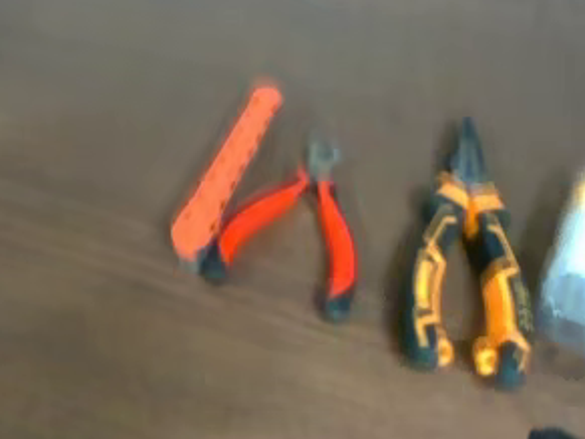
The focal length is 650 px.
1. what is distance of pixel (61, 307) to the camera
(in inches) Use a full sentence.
From the look of it, pixel (61, 307) is 11.6 inches from the camera.
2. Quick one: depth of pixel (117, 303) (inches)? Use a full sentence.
The z-distance from the camera to pixel (117, 303) is 11.8 inches.
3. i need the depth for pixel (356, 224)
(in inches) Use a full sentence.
From where the picture was taken, pixel (356, 224) is about 13.7 inches away.
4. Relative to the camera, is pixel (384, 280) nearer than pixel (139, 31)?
yes
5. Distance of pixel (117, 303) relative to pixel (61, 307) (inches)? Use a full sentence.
The distance from pixel (61, 307) to pixel (117, 303) is 1.0 inches.
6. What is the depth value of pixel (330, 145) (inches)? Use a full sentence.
Relative to the camera, pixel (330, 145) sits at a depth of 14.9 inches.
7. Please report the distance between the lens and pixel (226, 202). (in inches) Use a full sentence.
The distance between the lens and pixel (226, 202) is 12.6 inches.
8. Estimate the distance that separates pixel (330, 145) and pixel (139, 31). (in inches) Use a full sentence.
As the crow flies, pixel (330, 145) to pixel (139, 31) is 6.2 inches.
